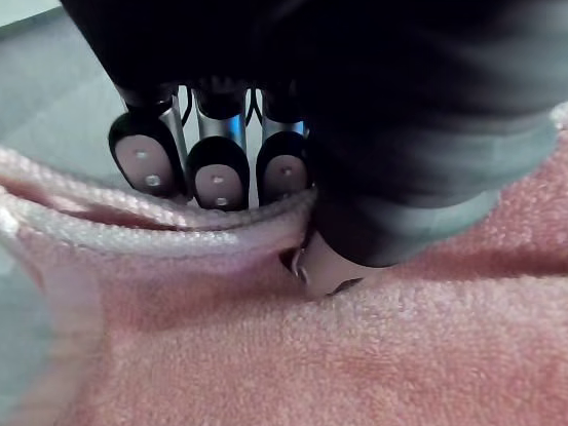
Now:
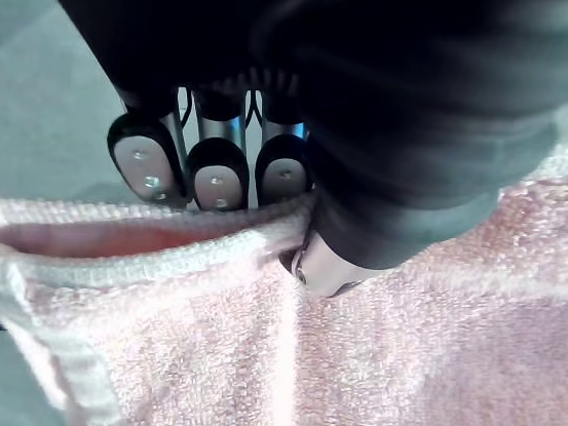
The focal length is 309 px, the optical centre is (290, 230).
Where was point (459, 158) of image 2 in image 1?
on the gripper
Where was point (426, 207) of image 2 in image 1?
on the gripper
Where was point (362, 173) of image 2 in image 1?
on the gripper
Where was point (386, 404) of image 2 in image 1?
out of view
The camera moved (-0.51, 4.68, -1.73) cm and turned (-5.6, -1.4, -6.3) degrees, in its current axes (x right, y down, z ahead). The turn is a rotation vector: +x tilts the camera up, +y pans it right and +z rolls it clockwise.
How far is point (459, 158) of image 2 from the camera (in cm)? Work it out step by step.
Match in image 1: it moves with the camera, so can't triangulate
Estimated depth ≈ 5.2 cm
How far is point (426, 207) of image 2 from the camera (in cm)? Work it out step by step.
Match in image 1: it moves with the camera, so can't triangulate
Estimated depth ≈ 6.3 cm
